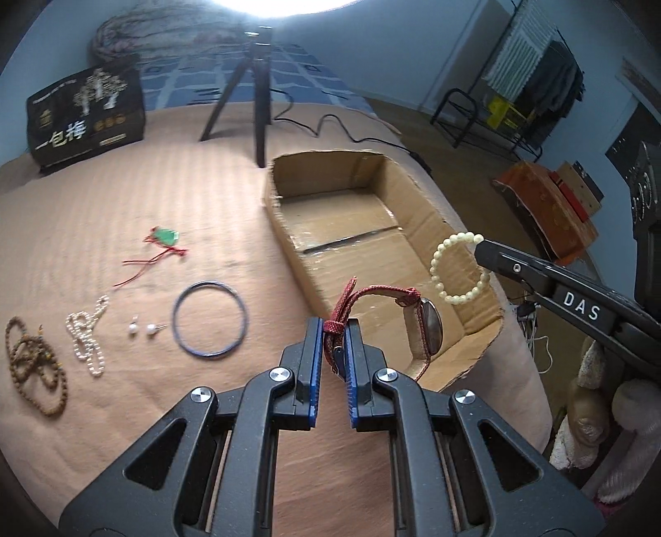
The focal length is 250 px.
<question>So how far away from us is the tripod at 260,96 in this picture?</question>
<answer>About 27.8 centimeters.</answer>
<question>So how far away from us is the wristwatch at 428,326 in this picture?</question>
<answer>About 11.6 centimeters.</answer>
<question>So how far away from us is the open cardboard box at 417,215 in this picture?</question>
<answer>About 29.8 centimeters.</answer>
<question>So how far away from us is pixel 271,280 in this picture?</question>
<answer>About 23.8 centimeters.</answer>
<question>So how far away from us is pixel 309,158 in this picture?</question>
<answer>About 26.7 centimeters.</answer>
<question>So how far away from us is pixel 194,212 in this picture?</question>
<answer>About 25.4 centimeters.</answer>
